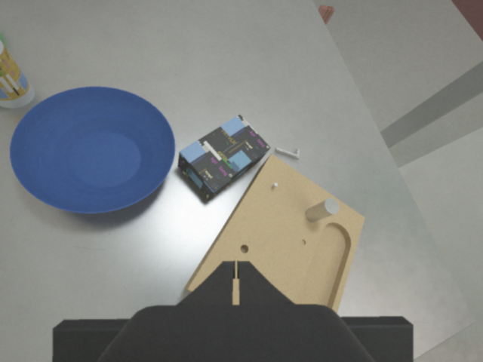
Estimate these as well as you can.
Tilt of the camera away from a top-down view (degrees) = 28 degrees
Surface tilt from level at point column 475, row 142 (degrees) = 90 degrees
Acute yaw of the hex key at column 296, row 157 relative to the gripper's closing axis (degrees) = 12 degrees
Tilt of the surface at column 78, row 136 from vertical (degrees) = 54 degrees
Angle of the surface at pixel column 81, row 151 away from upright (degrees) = 90 degrees
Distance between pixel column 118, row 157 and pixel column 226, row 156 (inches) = 6 in
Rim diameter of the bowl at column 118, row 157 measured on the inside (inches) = 7 in
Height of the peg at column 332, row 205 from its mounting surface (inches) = 2 in
